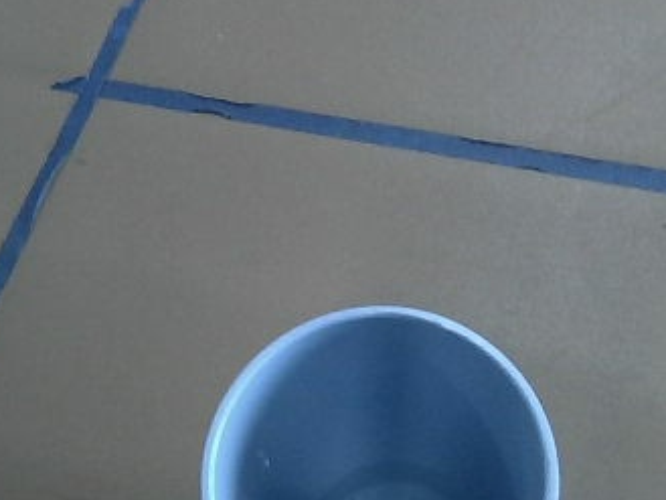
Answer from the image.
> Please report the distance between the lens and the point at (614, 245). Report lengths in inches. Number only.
13.3
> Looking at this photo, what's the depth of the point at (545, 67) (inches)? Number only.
15.0
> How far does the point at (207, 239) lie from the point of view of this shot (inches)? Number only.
14.0
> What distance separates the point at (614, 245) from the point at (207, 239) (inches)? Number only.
5.9
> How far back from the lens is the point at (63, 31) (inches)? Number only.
16.5
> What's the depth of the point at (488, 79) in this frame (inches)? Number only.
15.0
